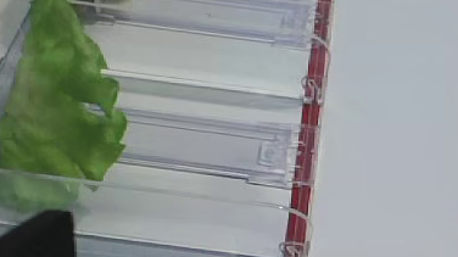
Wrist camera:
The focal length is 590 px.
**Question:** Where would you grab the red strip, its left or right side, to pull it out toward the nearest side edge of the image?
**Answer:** Right.

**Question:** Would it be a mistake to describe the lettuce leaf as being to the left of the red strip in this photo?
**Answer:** No.

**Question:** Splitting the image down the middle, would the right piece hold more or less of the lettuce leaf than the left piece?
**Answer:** Less.

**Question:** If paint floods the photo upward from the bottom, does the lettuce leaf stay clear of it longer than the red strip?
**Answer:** Yes.

